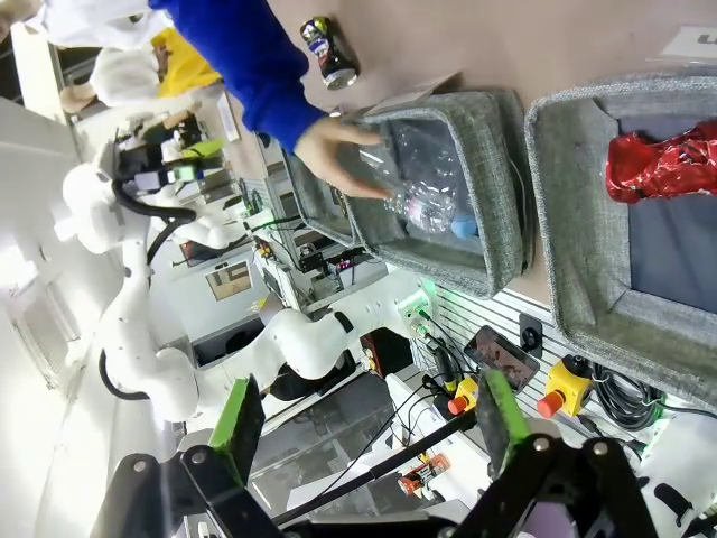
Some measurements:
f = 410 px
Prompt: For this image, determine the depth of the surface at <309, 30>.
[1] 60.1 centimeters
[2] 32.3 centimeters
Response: [1]

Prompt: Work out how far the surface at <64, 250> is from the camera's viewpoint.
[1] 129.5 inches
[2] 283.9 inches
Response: [1]

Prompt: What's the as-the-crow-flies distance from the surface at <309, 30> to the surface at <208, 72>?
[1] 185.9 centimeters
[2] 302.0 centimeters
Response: [1]

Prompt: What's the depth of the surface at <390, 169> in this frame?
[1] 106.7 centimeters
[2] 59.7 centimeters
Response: [2]

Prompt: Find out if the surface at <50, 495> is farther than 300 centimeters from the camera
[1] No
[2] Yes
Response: [1]

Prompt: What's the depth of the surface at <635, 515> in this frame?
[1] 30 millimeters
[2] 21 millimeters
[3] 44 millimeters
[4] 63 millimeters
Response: [4]

